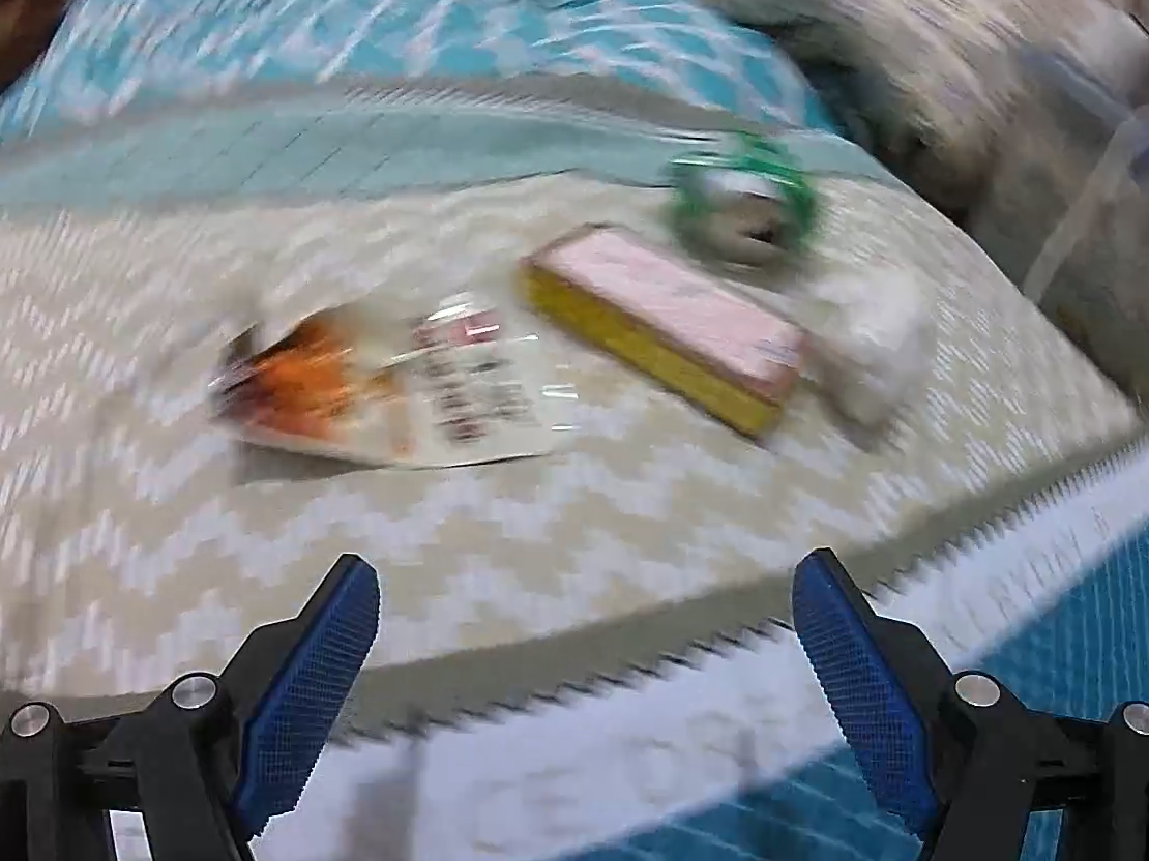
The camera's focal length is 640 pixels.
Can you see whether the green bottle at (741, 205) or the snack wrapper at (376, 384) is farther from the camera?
The green bottle is further away.
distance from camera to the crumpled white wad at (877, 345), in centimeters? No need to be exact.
23 cm from the camera.
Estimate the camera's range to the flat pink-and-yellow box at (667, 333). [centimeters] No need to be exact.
Approximately 25 cm.
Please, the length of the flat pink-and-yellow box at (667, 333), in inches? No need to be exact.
Estimated 5 in.
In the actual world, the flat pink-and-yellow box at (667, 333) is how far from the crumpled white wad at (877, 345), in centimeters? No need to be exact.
They're about 8 cm apart.
